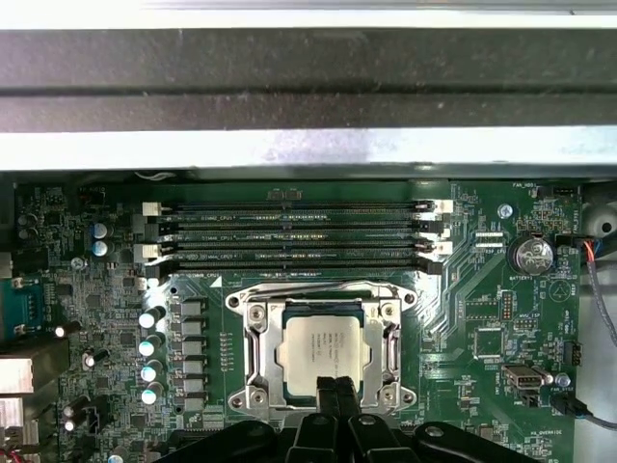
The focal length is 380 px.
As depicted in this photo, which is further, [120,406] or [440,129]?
[120,406]

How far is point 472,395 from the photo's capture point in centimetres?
21.1

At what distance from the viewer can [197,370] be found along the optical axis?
19.9 centimetres

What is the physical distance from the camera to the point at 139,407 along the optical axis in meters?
0.207

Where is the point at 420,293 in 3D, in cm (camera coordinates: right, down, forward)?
(6.1, 3.1, 20.7)

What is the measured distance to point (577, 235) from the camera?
0.201m

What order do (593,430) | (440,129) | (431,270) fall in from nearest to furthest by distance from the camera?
(440,129)
(431,270)
(593,430)

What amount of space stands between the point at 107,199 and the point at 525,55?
201mm

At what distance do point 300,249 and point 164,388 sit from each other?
0.349ft

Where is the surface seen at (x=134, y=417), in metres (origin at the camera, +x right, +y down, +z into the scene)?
(-0.094, 0.098, 0.207)

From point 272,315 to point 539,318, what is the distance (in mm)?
148

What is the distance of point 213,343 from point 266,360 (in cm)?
3.0

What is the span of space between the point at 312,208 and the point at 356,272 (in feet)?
0.134

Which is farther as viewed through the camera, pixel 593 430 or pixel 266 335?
pixel 593 430

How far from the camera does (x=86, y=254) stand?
20.2 cm

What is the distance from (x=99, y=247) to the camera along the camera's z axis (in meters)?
0.193

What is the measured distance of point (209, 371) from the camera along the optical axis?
20.7 centimetres

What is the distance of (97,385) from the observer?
0.673ft

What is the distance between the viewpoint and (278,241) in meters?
0.202

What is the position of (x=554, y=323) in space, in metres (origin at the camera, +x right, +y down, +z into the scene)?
(0.138, 0.048, 0.210)

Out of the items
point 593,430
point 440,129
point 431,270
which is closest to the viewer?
point 440,129

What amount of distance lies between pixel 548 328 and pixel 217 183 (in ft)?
0.650
